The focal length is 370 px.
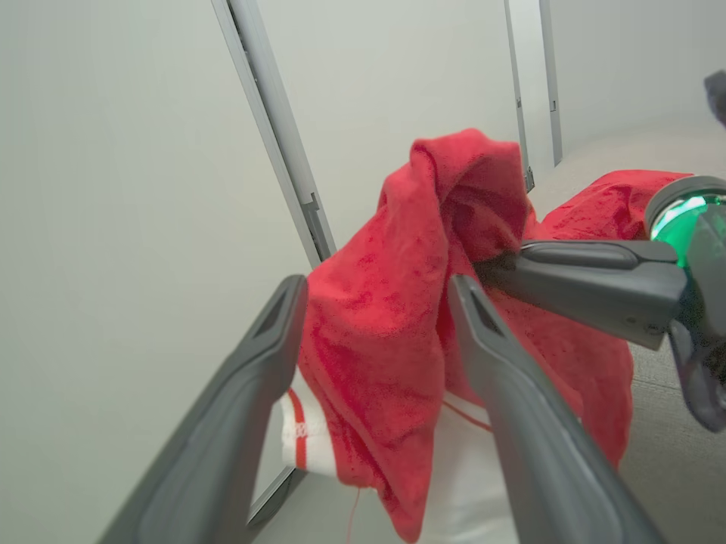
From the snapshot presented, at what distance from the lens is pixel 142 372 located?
0.51 meters

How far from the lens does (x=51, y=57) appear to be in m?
0.41

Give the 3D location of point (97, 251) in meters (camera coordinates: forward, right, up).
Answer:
(0.462, -0.322, 0.025)

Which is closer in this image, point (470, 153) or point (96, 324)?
point (470, 153)

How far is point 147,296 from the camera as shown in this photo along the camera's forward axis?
50.9 centimetres

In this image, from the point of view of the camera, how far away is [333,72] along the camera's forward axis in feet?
2.33

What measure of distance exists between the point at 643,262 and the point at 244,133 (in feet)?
1.94

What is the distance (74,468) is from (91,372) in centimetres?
11.8

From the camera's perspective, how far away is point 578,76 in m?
1.23

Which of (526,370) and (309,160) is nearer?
(526,370)

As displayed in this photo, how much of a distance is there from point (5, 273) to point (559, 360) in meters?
0.53

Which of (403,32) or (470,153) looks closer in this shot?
(470,153)

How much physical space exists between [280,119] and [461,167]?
604mm

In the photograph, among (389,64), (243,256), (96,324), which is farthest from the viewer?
(389,64)

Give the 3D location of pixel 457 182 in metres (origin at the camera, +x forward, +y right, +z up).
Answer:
(0.111, 0.030, 0.028)

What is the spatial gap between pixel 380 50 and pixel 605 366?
0.85 m

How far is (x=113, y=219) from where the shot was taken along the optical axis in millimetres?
471

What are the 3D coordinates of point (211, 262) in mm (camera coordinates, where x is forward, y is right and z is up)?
(569, -226, 15)

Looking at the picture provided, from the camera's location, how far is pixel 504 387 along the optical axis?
67 mm

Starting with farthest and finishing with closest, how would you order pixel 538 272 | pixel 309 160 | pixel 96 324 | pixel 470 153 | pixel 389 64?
1. pixel 389 64
2. pixel 309 160
3. pixel 96 324
4. pixel 538 272
5. pixel 470 153

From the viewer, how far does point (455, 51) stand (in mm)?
1029

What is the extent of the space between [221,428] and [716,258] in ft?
0.46

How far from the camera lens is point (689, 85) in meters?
0.98
